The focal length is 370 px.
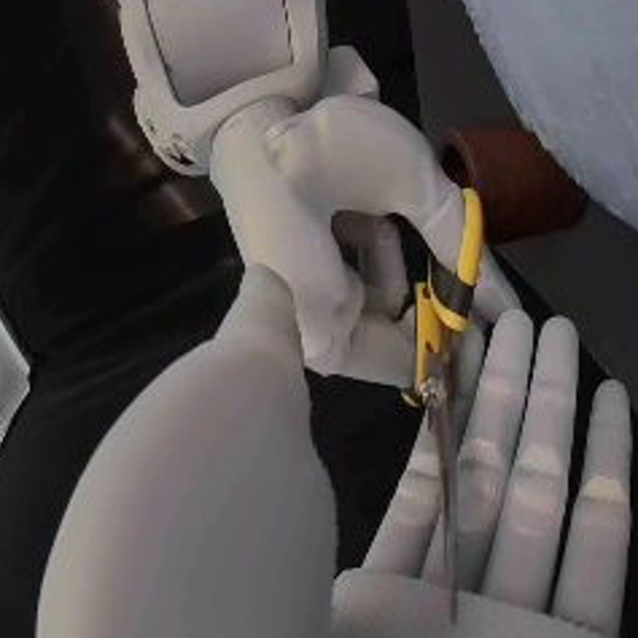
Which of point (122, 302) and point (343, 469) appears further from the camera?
point (122, 302)

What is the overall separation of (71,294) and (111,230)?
26.2 cm

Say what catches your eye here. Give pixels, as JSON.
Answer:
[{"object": "thin scissors blade", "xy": [450, 518]}]

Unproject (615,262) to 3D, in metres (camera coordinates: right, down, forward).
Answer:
(0.233, -0.046, 0.234)

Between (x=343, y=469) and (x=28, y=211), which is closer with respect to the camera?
(x=343, y=469)

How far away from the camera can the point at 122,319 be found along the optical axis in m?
1.196

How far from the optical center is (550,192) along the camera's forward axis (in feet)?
0.848

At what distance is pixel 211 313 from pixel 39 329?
2.304ft

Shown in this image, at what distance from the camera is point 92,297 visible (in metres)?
1.143

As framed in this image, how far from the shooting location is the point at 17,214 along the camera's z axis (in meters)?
0.936

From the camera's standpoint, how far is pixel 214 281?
3.849ft

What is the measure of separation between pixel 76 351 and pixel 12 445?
14.62 inches

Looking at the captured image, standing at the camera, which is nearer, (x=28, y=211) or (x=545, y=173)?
(x=545, y=173)

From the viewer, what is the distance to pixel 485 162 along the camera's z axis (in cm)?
25.8

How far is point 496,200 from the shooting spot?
259 mm

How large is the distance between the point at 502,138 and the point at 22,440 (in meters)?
1.464

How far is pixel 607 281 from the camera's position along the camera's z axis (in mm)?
247

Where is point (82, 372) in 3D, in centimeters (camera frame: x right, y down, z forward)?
(-85.7, 12.6, 115.9)
